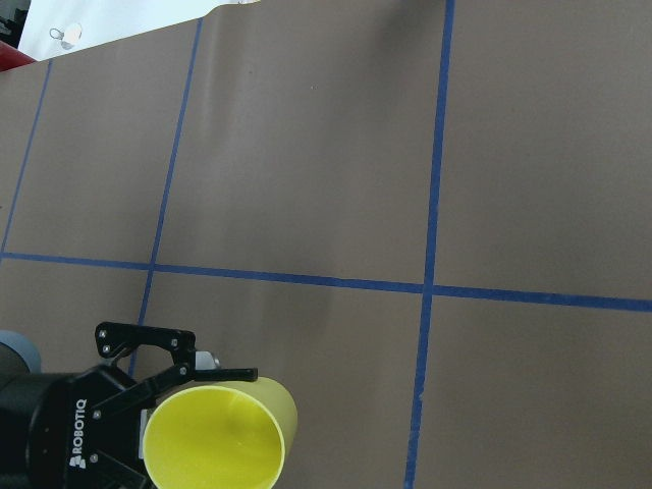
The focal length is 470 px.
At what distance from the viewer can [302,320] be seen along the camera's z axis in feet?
1.718

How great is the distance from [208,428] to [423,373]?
221 millimetres

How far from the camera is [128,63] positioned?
30.50 inches

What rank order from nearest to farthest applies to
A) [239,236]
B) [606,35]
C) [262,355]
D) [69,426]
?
[69,426] → [606,35] → [262,355] → [239,236]

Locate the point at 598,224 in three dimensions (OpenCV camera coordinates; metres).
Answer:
(0.239, -0.016, 0.411)

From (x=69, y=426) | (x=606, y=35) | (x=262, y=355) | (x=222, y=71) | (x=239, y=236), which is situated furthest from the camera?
(x=222, y=71)

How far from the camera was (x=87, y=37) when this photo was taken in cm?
96.8

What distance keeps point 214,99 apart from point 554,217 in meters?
0.470

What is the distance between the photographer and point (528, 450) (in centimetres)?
39.8

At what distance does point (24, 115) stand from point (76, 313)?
446mm

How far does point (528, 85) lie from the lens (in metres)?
0.466

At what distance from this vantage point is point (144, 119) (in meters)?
0.724

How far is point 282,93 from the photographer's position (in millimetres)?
608

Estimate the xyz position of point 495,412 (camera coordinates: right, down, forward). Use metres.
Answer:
(0.150, 0.150, 0.416)

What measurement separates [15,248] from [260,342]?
539mm

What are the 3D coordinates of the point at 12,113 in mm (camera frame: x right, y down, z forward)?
(-613, -253, 916)

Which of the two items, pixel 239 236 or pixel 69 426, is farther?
pixel 239 236

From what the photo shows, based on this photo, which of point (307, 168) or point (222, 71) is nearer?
point (307, 168)

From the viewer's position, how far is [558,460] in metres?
0.387

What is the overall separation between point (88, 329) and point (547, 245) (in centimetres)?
61.4

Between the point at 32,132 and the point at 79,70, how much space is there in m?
0.151

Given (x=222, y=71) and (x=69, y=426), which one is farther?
(x=222, y=71)

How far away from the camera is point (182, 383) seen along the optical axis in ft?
1.002
